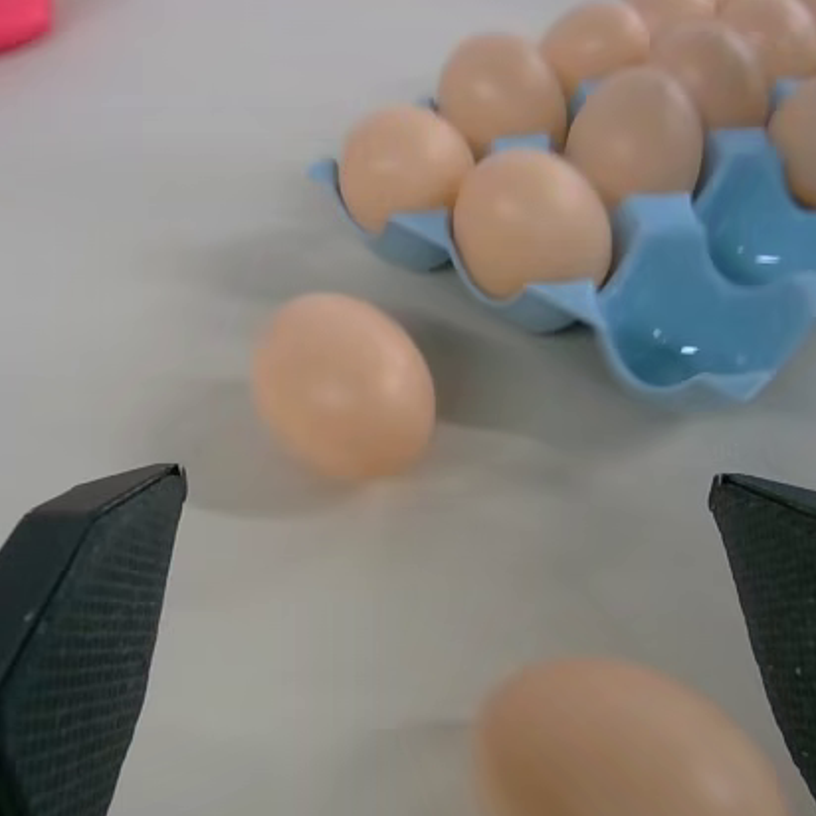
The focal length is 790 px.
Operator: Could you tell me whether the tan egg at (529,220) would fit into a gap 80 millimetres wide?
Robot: Yes.
